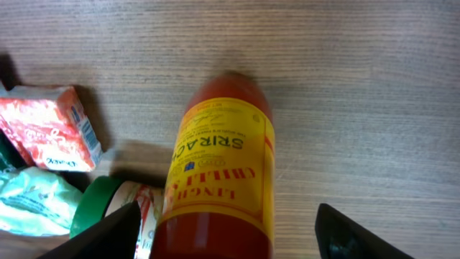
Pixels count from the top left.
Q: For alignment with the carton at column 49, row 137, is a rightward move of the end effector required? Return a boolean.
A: false
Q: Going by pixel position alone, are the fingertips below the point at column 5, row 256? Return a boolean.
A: false
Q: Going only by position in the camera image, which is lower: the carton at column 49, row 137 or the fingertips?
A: the fingertips
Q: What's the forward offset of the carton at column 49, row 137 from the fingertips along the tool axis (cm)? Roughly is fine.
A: 9 centimetres
